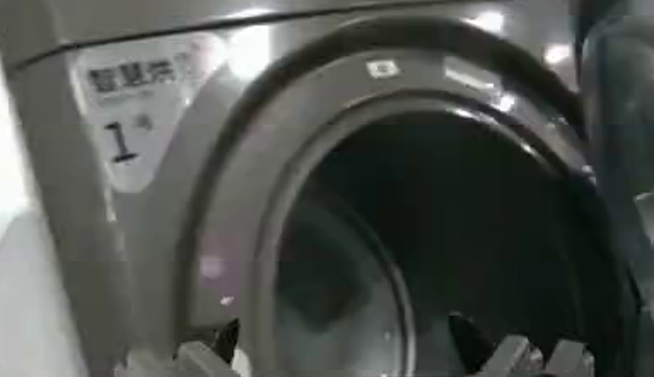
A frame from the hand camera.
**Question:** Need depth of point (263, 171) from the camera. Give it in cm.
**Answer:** 46.4 cm

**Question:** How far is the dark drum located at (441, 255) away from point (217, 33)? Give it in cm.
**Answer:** 31.0 cm

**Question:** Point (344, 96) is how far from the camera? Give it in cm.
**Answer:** 51.4 cm

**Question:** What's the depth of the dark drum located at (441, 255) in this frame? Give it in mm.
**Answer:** 585 mm

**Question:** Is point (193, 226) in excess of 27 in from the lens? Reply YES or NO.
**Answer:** NO

